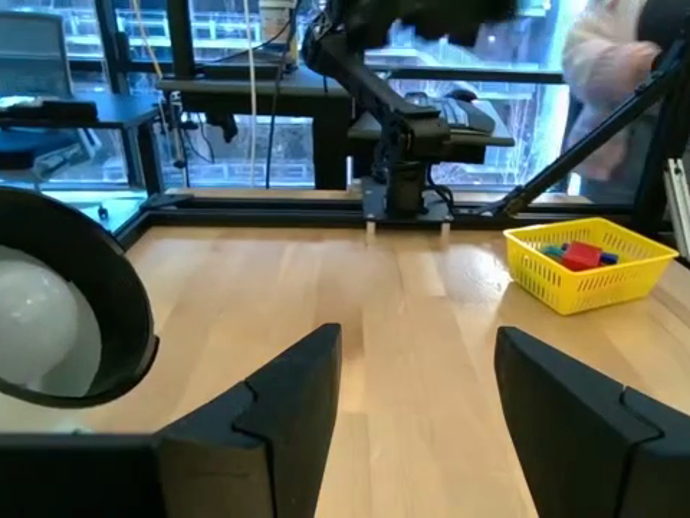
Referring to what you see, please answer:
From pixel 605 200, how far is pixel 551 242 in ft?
1.023

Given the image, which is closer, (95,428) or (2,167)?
(95,428)

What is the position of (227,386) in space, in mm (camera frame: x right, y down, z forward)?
(-91, 100, 370)

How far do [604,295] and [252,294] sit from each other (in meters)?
0.367

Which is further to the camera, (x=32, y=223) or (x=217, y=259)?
(x=217, y=259)

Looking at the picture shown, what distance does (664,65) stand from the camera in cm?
58.4

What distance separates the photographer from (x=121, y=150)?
3144 millimetres

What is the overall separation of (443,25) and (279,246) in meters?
0.327

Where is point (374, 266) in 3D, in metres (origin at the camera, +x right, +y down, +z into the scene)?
(0.036, 0.010, 0.563)

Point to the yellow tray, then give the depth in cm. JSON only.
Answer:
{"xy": [582, 292], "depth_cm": 44.5}

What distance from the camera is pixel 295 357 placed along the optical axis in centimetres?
8.7

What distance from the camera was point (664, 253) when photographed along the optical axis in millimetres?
477

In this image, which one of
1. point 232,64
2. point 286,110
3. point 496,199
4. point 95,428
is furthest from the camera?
point 232,64

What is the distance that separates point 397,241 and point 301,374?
56.2cm

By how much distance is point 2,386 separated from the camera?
175 mm

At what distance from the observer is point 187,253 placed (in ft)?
1.944

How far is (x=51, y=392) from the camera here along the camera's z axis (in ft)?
0.747

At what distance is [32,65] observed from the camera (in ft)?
8.747
